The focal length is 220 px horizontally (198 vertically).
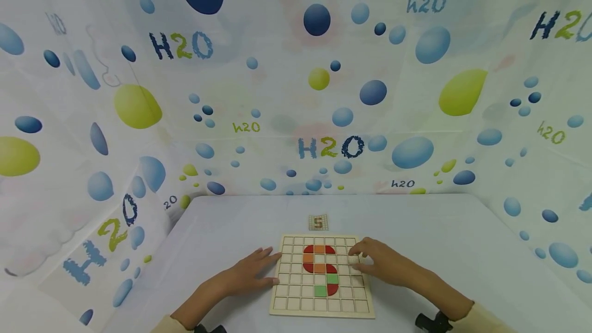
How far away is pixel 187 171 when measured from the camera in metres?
0.756

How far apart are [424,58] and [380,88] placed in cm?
11.6

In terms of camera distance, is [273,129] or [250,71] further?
[273,129]

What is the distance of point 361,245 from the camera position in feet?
1.594

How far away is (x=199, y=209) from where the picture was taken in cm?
75.1

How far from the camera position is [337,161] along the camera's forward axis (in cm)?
70.8

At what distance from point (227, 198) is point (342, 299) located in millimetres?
518

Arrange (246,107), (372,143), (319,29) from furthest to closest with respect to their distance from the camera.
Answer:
(372,143), (246,107), (319,29)

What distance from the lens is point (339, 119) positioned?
61.7 centimetres

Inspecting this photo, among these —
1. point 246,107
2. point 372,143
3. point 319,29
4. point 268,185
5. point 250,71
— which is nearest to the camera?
point 319,29

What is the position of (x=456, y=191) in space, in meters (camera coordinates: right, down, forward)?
(0.555, 0.102, 0.798)

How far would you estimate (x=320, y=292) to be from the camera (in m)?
0.497

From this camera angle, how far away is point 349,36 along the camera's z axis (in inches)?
19.35

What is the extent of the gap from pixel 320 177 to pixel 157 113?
53.0 cm

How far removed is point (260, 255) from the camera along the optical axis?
55.7 centimetres

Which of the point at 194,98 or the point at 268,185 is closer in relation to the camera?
the point at 194,98

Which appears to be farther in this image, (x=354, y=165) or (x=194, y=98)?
(x=354, y=165)

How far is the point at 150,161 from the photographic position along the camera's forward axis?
64.0 centimetres

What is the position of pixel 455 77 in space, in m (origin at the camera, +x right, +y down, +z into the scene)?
(0.380, -0.243, 0.551)

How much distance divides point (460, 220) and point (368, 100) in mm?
482

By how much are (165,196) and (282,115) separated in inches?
19.11

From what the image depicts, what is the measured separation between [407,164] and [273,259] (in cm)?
51.7

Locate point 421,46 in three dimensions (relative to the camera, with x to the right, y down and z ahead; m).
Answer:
(0.271, -0.301, 0.502)
